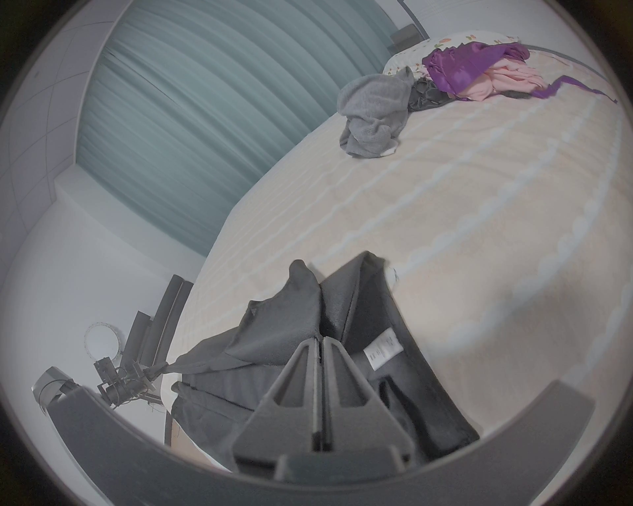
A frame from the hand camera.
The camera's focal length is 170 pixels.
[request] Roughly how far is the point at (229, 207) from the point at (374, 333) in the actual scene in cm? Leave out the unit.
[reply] 197.2
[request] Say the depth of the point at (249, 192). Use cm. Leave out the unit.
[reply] 121.8
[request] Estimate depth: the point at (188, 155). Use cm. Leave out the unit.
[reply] 125.4
